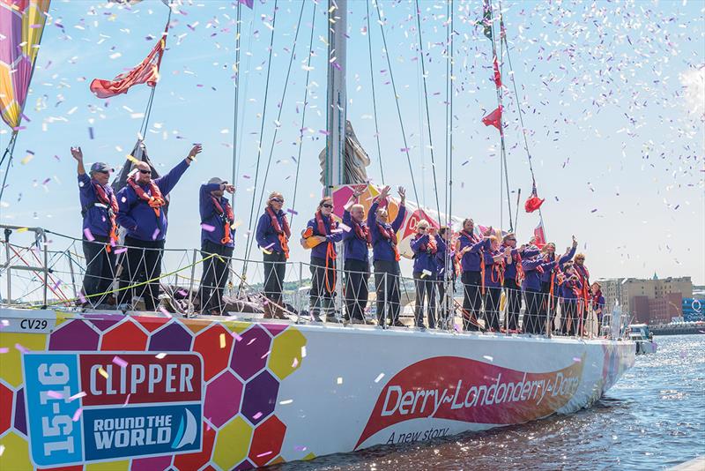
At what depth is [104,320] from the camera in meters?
5.84

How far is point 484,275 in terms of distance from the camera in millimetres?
10617

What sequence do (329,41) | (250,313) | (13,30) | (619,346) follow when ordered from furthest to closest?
(619,346), (329,41), (250,313), (13,30)

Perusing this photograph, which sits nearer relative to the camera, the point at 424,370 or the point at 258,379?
the point at 258,379

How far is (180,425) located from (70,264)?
1.62m

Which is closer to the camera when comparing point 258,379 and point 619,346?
point 258,379

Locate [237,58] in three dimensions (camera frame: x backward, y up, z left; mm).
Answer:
(-9570, 2264, 1474)

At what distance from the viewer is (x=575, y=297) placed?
13.5 metres

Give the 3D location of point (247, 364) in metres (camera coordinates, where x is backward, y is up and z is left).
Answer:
(-6.80, -1.18, 0.96)

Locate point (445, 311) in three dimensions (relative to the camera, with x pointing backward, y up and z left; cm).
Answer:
(-943, -96, -117)

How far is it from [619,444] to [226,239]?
19.6 ft

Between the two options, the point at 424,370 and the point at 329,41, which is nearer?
the point at 424,370

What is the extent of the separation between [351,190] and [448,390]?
2859 mm

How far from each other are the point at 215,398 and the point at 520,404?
19.0 feet

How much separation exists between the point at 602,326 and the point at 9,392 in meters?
12.0

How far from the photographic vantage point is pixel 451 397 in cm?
929

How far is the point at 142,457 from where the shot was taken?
6.00 metres

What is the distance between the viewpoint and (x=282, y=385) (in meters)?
7.07

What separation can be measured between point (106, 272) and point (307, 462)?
2679mm

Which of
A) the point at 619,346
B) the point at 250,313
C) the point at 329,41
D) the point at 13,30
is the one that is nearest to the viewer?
the point at 13,30

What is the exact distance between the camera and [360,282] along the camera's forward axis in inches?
329

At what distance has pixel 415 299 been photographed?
9.39 metres

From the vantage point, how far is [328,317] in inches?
314
